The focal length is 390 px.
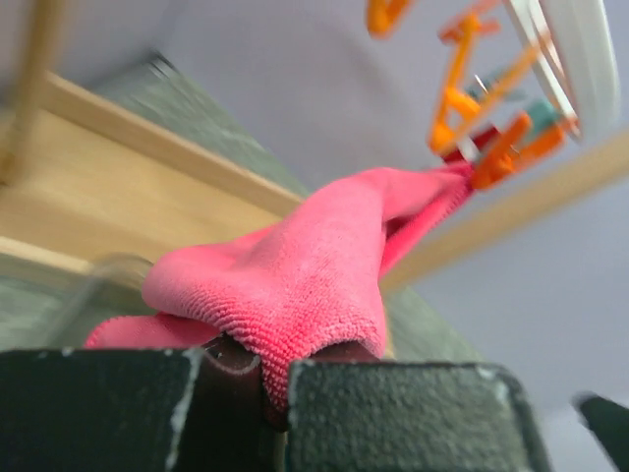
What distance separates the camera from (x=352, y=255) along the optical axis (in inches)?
4.69

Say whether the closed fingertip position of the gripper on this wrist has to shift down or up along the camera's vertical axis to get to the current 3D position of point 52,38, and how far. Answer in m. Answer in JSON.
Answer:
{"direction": "up", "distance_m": 0.164}

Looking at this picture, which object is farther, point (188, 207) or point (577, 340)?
point (577, 340)

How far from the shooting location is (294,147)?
722mm

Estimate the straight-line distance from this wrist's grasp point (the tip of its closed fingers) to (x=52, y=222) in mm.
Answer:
390

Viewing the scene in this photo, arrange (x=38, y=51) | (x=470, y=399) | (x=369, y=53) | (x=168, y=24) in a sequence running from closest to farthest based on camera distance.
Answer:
(x=470, y=399)
(x=38, y=51)
(x=369, y=53)
(x=168, y=24)

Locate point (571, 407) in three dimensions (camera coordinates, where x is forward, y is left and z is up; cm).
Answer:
(91.1, -61.9, -40.5)

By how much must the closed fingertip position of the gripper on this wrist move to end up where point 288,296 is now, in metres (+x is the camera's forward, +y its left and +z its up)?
(-0.052, 0.000, 0.003)

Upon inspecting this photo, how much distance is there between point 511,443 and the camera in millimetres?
29

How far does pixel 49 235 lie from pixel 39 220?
19 mm

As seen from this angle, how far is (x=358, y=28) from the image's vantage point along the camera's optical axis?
0.577 meters

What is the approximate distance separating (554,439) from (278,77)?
1.021 m

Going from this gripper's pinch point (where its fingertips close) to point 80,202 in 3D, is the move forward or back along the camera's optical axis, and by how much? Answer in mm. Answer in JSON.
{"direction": "forward", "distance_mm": 299}

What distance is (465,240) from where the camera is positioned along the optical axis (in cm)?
53.7

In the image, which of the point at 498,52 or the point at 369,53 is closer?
the point at 498,52

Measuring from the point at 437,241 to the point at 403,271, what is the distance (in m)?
0.074

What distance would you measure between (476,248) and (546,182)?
120mm

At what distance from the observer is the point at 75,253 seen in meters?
0.418

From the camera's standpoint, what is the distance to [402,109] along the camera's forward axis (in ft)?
2.054

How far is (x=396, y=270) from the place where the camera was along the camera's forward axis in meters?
0.622

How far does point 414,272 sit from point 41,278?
476 millimetres

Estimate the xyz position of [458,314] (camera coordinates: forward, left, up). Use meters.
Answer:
(0.844, -0.320, -0.167)

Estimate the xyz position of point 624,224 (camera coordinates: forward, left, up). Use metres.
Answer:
(0.622, -0.510, 0.023)

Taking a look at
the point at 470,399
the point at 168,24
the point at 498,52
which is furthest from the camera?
the point at 168,24

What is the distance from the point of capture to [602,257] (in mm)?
666

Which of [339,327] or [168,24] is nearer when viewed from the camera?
[339,327]

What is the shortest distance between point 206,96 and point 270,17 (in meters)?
0.179
